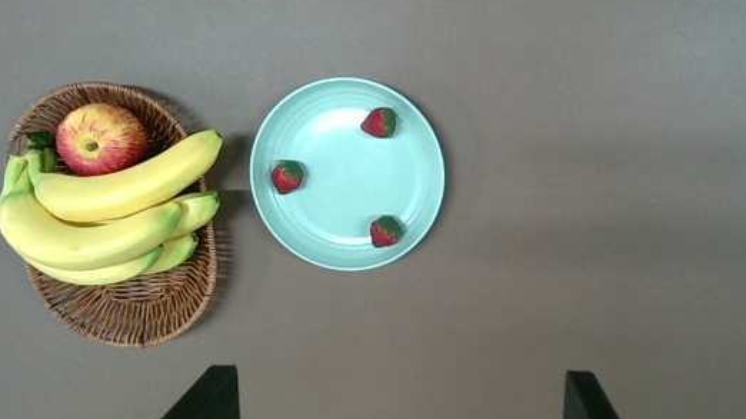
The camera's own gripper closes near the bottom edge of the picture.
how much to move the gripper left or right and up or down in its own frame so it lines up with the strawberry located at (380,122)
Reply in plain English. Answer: To center the strawberry located at (380,122) on the tool axis, the gripper moves 46 mm to the left and 97 mm up.
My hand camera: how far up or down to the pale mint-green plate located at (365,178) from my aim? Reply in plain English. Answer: To line the gripper up with the pale mint-green plate located at (365,178) in its own frame, it must move 40 mm up.
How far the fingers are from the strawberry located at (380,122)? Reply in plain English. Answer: Measured from the fingertips, the strawberry located at (380,122) is 403 mm away.
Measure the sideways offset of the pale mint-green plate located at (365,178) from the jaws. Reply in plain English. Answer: To be in line with the pale mint-green plate located at (365,178), the fingertips should slide 66 mm to the left.
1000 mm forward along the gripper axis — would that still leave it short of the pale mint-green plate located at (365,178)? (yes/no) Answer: No.
